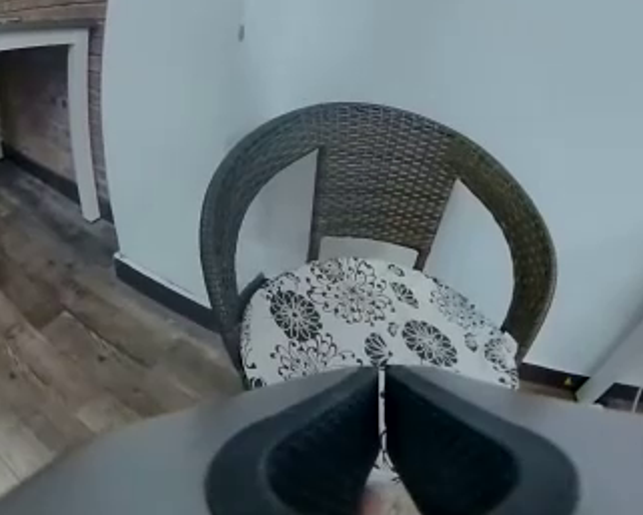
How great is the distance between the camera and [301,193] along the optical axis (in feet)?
2.09

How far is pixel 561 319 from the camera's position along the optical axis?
2.271 ft

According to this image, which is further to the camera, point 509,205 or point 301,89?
point 301,89

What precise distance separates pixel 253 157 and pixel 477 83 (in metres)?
0.46

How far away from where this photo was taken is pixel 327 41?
0.55 metres

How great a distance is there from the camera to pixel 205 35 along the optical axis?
45.5 cm

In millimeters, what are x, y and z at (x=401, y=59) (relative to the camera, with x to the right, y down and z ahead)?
(153, -401, 514)

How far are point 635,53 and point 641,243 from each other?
0.47m

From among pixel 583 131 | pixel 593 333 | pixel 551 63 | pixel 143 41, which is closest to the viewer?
pixel 551 63

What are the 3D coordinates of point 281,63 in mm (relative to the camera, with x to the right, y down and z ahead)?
(-97, -401, 558)

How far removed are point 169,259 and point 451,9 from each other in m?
0.90

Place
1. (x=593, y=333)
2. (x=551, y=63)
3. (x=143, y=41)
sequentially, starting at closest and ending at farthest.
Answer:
(x=551, y=63) → (x=143, y=41) → (x=593, y=333)

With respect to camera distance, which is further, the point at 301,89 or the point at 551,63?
the point at 301,89

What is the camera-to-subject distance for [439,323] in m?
0.49

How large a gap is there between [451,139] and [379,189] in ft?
0.57

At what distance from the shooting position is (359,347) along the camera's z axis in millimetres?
432

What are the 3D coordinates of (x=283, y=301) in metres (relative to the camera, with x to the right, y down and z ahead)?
(-0.058, 0.067, 0.465)

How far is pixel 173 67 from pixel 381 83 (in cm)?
42.8

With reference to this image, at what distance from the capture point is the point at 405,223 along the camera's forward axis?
23.03 inches

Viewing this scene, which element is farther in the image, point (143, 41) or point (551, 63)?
point (143, 41)

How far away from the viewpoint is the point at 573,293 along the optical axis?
0.64 meters

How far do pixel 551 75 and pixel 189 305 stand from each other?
1.06 metres

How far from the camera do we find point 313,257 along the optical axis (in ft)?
1.96
